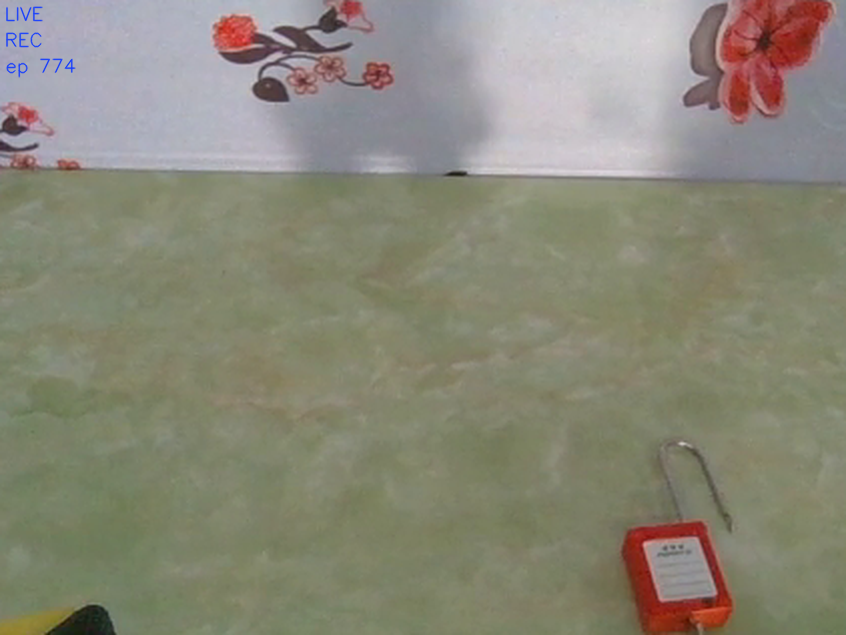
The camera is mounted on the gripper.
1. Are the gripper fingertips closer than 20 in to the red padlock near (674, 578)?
yep
